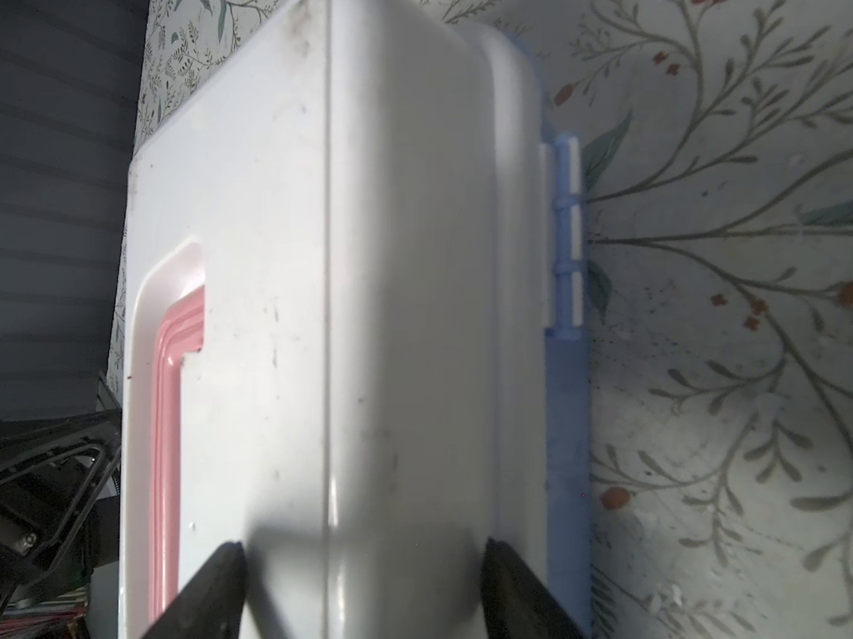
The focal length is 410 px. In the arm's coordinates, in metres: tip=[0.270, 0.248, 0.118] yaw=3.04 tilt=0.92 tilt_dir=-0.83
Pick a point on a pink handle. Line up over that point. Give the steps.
Pink handle: pixel (182, 327)
Spot straight below the gripper: (361, 565)
Offset right in the picture ≈ -0.060 m
Offset up in the picture ≈ 0.055 m
Picture right, in the arm's axes = (cos(yaw), sin(yaw)) = (cos(3.04), sin(3.04)) = (-0.995, 0.101)
Picture up, in the arm's axes = (-sin(yaw), cos(yaw)) = (-0.101, -0.995)
Move = offset right * picture right + offset up * picture up = -0.060 * (-0.995, 0.101) + 0.055 * (-0.101, -0.995) = (0.054, -0.061) m
New position = tip + move = (0.270, 0.248) + (0.054, -0.061) = (0.324, 0.187) m
Length of the move = sqrt(0.054^2 + (-0.061)^2) = 0.081 m
Lined up before moving (within 0.02 m)? 0.081 >= 0.02, so no
